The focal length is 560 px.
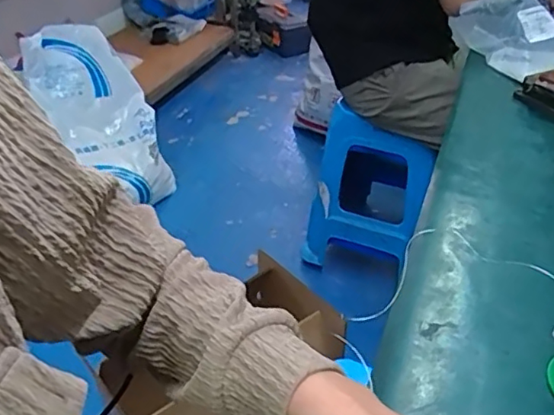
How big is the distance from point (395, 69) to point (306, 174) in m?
0.841

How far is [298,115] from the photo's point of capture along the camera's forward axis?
236.3 cm

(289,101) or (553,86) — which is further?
(289,101)

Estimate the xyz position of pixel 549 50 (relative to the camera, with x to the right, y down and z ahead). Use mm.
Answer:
(507, -293, 998)

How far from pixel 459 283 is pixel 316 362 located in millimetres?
274

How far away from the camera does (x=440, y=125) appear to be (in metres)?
1.245

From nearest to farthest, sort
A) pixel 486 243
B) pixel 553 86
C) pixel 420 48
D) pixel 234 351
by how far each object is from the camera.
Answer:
pixel 234 351 → pixel 486 243 → pixel 553 86 → pixel 420 48

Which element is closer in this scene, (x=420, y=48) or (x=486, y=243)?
(x=486, y=243)

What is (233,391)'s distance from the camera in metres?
0.318

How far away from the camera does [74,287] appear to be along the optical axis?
0.297 m

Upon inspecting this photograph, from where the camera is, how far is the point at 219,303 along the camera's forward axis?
0.350 meters

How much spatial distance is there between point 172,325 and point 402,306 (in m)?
0.241

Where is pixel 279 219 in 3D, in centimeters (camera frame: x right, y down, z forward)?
(1.1, 4.2, 190.3)

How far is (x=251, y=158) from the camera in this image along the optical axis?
2.236 meters

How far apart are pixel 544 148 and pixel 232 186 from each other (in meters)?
1.422

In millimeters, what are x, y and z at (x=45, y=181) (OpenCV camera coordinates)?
(-101, -11, 263)

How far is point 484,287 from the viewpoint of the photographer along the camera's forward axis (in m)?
0.519

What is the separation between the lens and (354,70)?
1.335 metres

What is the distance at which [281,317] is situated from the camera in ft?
1.128

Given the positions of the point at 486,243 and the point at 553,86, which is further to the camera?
the point at 553,86

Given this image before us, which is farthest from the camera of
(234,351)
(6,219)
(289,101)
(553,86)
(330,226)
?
(289,101)

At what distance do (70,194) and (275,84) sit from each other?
2496 millimetres

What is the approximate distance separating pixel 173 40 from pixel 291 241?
4.670 ft
